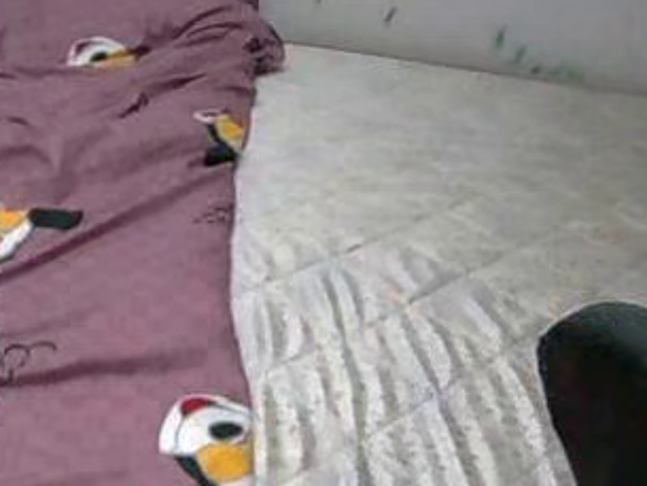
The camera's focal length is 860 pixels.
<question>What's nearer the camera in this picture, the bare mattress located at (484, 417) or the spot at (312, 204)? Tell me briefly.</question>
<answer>Closer: the bare mattress located at (484, 417)</answer>
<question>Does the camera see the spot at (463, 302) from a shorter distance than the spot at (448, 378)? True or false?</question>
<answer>false</answer>
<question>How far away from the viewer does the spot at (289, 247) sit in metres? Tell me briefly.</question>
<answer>The spot at (289, 247) sits about 0.845 m away.</answer>
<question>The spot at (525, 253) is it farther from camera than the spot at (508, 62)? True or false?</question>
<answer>false</answer>
